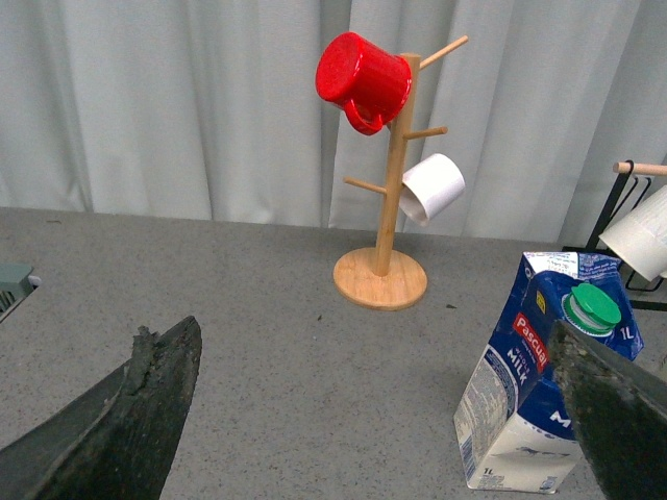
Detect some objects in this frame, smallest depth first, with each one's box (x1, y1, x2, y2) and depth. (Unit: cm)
- blue milk carton: [454, 252, 643, 493]; 28.9 cm
- red mug: [316, 32, 412, 135]; 38.4 cm
- white mug: [399, 153, 465, 226]; 49.8 cm
- white mug: [599, 186, 667, 281]; 50.0 cm
- wooden mug tree: [334, 36, 468, 310]; 57.1 cm

